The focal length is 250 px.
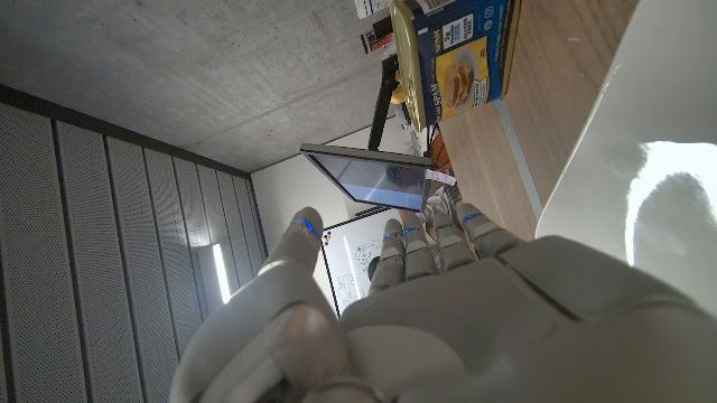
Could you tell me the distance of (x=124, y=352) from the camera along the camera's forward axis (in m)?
1.16

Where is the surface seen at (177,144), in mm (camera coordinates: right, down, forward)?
(-1294, -450, 1764)

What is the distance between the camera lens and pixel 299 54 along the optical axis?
1.35m

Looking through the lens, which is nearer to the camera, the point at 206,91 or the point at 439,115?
the point at 439,115

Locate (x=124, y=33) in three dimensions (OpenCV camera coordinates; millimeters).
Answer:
(-932, -660, 986)

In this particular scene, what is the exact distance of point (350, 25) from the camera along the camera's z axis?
4.189 ft

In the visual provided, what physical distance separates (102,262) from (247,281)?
969mm

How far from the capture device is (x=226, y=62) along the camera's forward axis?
1.25 meters

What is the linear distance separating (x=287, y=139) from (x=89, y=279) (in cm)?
147.4

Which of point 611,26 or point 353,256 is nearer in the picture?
point 611,26

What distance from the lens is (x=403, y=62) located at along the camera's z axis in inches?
9.22

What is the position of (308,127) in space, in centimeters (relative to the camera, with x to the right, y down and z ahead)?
(-42.5, -66.6, 207.1)

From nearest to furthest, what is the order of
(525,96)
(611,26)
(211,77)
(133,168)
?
(611,26) < (525,96) < (211,77) < (133,168)

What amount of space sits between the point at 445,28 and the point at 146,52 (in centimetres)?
144.3

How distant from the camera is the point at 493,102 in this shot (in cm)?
26.2

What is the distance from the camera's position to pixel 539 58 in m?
0.18

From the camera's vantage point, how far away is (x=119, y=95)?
1.25 m

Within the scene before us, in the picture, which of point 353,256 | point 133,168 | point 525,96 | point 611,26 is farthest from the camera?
point 353,256

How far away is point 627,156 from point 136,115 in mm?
1949

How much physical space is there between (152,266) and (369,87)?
1721mm

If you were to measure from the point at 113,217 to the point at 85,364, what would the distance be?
24.53 inches

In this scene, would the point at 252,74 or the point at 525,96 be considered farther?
the point at 252,74

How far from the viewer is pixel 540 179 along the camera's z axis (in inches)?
8.55
